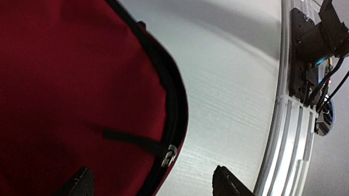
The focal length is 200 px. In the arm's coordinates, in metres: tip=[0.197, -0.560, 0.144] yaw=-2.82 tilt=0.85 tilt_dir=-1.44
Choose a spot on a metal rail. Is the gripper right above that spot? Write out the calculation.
Metal rail: pixel (293, 132)
Going straight down, the gripper lands at: (132, 161)
Offset right in the image ≈ 0.243 m
Offset up in the image ≈ 0.023 m
Image right, in the arm's axes = (cos(yaw), sin(yaw)) = (cos(-2.82), sin(-2.82)) = (-0.949, -0.316)
Image up, in the arm's axes = (-sin(yaw), cos(yaw)) = (0.316, -0.949)
Move = offset right × image right + offset up × image up = 0.243 × (-0.949, -0.316) + 0.023 × (0.316, -0.949) = (-0.223, -0.099) m
Target = tip + move = (0.197, -0.560) + (-0.223, -0.099) = (-0.026, -0.659) m
Distance to move = √((-0.223)² + (-0.099)²) = 0.244 m
Lined up (within 0.02 m)? 0.244 ≥ 0.02, so no
